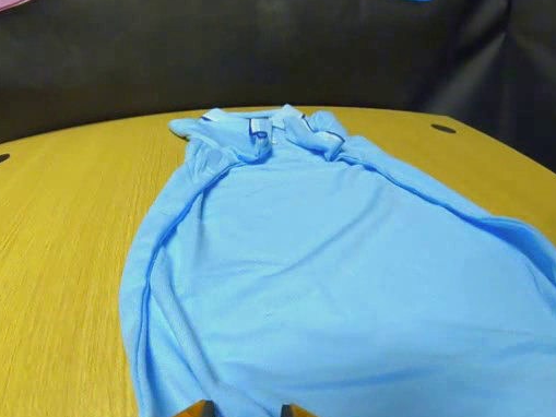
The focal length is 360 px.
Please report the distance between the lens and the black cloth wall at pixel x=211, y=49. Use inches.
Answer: Roughly 23.0 inches from the viewpoint.
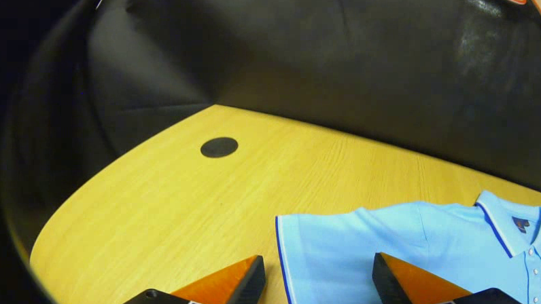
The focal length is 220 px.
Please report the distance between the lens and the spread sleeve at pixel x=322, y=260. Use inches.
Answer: Roughly 5.5 inches from the viewpoint.
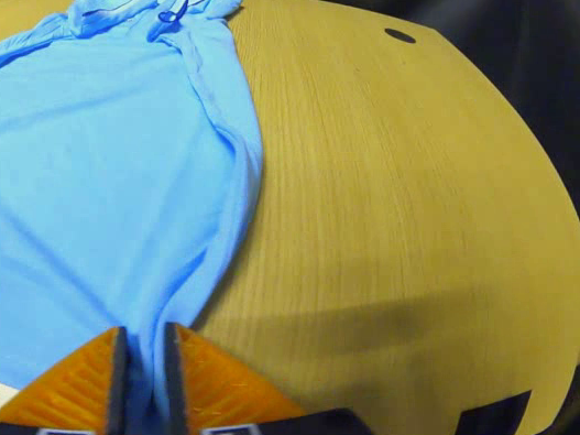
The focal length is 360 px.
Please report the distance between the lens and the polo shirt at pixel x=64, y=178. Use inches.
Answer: Roughly 7.2 inches from the viewpoint.
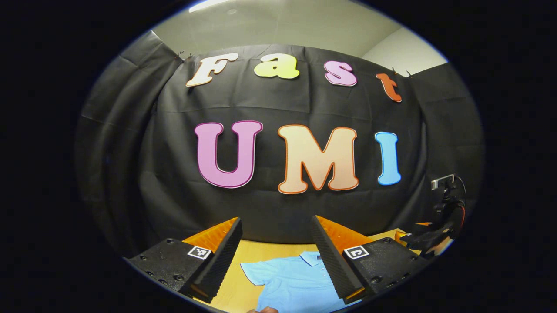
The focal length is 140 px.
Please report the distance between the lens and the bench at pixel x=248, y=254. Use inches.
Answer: Roughly 17.8 inches from the viewpoint.
